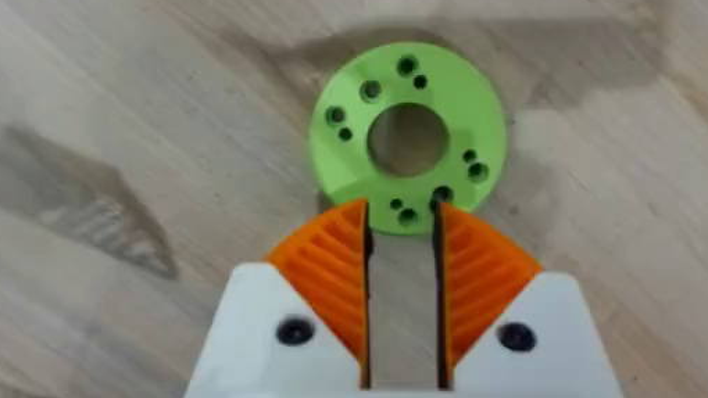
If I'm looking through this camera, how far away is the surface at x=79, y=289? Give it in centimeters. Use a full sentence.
The z-distance from the camera to the surface at x=79, y=289 is 27.4 centimeters.

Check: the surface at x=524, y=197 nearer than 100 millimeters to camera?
No

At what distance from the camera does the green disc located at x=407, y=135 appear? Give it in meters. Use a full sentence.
The green disc located at x=407, y=135 appears at a camera distance of 0.243 meters.

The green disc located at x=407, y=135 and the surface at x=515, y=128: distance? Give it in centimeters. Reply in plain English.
Straight-line distance, the green disc located at x=407, y=135 to the surface at x=515, y=128: 5.3 centimeters.

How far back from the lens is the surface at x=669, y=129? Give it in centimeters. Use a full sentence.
The camera is separated from the surface at x=669, y=129 by 24.0 centimeters.

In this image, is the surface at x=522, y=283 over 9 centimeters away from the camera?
Yes

